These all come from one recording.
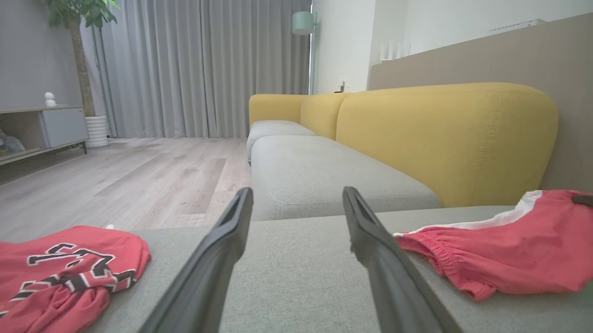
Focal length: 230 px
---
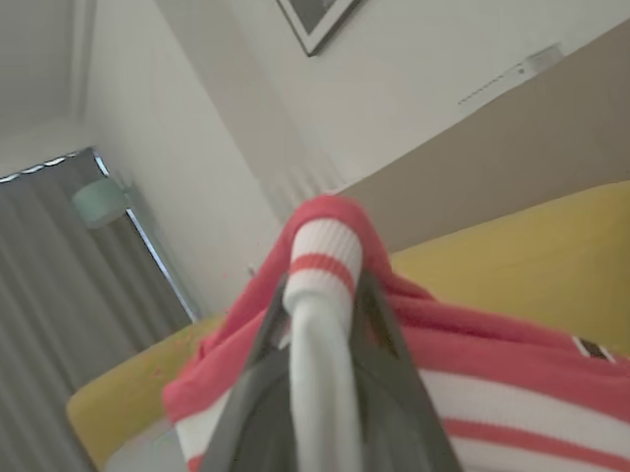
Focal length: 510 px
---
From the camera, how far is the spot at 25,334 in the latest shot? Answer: Maybe 322.0 cm.
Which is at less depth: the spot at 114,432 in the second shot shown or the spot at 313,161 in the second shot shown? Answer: Looks like the spot at 313,161 in the second shot shown.
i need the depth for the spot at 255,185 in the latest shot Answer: I'd estimate 197.0 cm.
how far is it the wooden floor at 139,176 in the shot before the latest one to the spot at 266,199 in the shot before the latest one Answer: About 159.7 cm.
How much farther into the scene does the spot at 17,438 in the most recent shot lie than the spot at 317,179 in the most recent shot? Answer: 103.1 cm farther.
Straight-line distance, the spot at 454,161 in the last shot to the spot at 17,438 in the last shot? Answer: Straight line: 319.2 cm.
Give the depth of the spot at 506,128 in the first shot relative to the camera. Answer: The depth is 61.1 cm.
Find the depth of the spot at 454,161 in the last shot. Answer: Maybe 116.9 cm.
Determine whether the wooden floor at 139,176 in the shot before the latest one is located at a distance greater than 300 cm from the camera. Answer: no
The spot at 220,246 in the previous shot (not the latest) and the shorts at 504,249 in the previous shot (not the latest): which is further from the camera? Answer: It's the shorts at 504,249 in the previous shot (not the latest).
